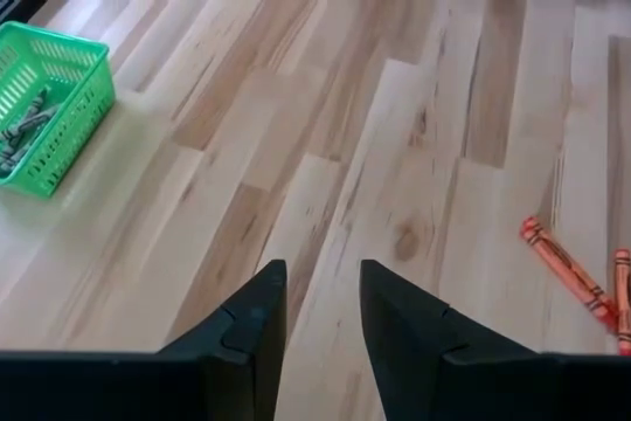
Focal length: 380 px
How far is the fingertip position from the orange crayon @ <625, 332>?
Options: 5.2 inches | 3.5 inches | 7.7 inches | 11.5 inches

11.5 inches

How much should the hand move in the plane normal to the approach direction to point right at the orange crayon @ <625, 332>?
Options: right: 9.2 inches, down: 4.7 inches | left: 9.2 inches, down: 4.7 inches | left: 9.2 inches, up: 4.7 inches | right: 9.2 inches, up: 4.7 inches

right: 9.2 inches, down: 4.7 inches

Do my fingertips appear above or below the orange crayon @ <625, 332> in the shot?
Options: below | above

above

